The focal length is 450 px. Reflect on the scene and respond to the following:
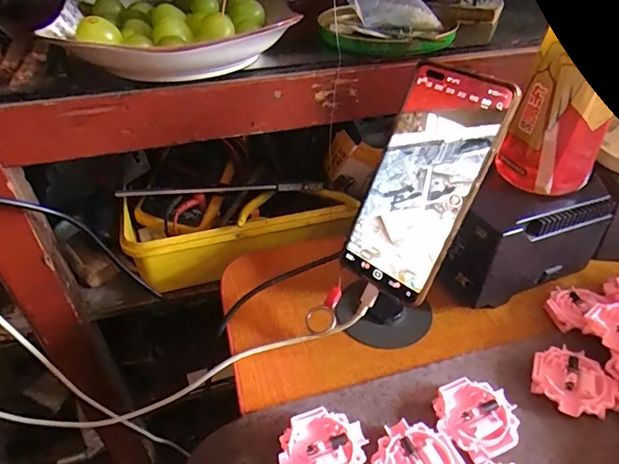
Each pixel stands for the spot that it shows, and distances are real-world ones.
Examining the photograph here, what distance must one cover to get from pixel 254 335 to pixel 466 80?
255 millimetres

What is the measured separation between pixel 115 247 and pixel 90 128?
0.18m

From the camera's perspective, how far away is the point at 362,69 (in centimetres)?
38.9

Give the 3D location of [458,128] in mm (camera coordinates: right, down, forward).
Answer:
(101, -70, 307)

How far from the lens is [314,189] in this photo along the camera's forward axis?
52.3cm

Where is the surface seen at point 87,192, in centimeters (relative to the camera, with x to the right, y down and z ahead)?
(-28.7, -5.1, 58.5)

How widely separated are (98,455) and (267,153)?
67.6cm

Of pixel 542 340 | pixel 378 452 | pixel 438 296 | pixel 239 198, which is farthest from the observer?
pixel 239 198

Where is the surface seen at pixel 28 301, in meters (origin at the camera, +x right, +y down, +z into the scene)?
(-0.266, 0.066, 0.428)

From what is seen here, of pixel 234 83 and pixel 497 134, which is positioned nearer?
pixel 497 134

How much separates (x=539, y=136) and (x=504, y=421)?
220mm

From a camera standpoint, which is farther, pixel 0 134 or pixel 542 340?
pixel 542 340

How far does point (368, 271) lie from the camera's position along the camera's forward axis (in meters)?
0.35

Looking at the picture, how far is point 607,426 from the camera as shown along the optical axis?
311 mm

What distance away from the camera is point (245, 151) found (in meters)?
0.54

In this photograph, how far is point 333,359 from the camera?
363 millimetres

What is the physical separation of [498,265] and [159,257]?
323mm

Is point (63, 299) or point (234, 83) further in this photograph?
point (63, 299)

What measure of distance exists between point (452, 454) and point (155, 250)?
0.32 m

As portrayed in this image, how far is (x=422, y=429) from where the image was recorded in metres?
0.29

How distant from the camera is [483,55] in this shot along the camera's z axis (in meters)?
0.42

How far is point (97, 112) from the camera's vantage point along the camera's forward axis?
34.5 centimetres

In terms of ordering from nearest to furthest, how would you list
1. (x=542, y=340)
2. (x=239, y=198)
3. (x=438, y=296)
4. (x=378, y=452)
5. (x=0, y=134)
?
(x=378, y=452) → (x=0, y=134) → (x=542, y=340) → (x=438, y=296) → (x=239, y=198)
